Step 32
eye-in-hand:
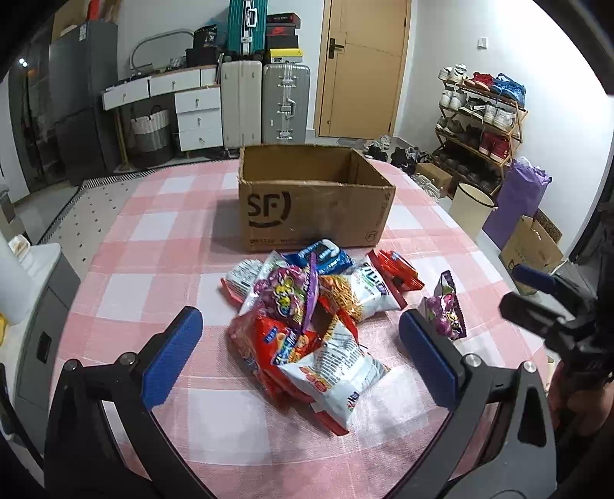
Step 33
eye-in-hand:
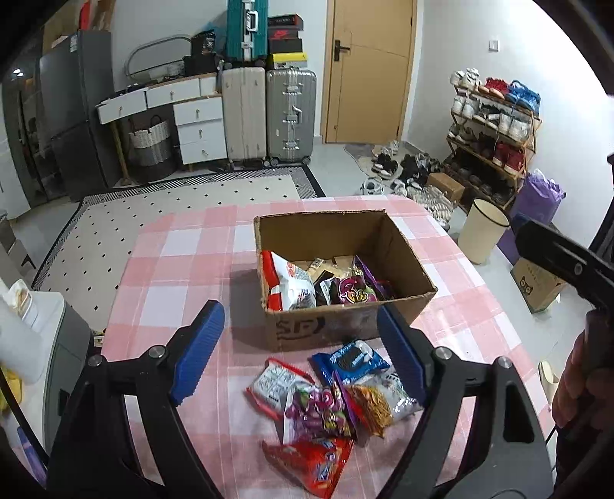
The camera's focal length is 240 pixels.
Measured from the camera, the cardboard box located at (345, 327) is 0.30 m away.
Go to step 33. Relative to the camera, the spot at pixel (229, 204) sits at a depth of 1.65 m.
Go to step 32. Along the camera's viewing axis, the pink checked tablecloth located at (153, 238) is 0.38 m out.
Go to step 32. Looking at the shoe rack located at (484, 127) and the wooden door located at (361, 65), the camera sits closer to the shoe rack.
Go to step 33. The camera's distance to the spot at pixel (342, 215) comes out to 0.41 m.
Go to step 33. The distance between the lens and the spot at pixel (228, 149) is 1.92 m.
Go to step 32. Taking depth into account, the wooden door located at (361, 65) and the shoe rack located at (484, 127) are 1.61 m apart.
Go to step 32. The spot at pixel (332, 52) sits 2.01 m from the camera.
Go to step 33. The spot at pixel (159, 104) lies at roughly 1.43 m from the camera.
